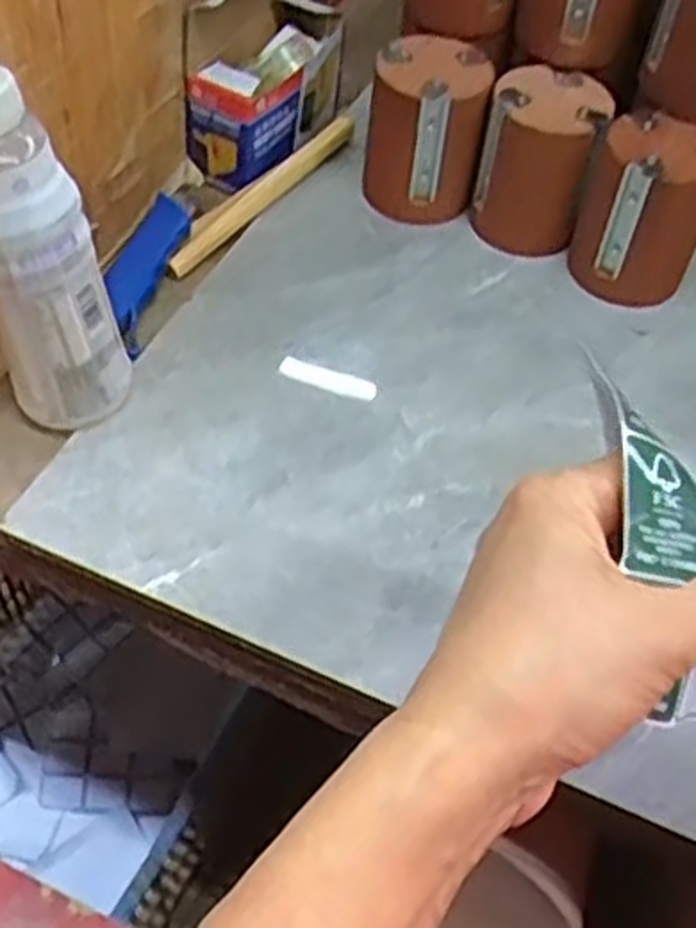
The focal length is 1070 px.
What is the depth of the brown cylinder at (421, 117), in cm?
73.0
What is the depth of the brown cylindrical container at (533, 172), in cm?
72.0
